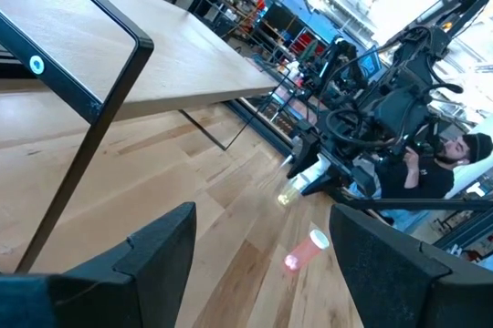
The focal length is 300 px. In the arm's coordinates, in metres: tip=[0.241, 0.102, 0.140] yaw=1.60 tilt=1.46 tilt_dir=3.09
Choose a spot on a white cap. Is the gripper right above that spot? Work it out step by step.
White cap: at (318, 237)
Where the gripper would land: below the picture
Error right in the picture ≈ 0.178 m
Error up in the picture ≈ 0.201 m
Picture right, in the arm's axes = (cos(yaw), sin(yaw)) = (cos(1.60), sin(1.60)) = (-0.029, 1.000)
Picture up, in the arm's axes = (-sin(yaw), cos(yaw)) = (-1.000, -0.029)
Move = error right × picture right + error up × picture up = 0.178 × (-0.029, 1.000) + 0.201 × (-1.000, -0.029) = (-0.206, 0.172) m
Target = tip + move = (0.241, 0.102) + (-0.206, 0.172) = (0.035, 0.274) m
Length of the move = √((-0.206)² + 0.172²) = 0.268 m
Lined up (within 0.02 m)? 0.268 ≥ 0.02, so no
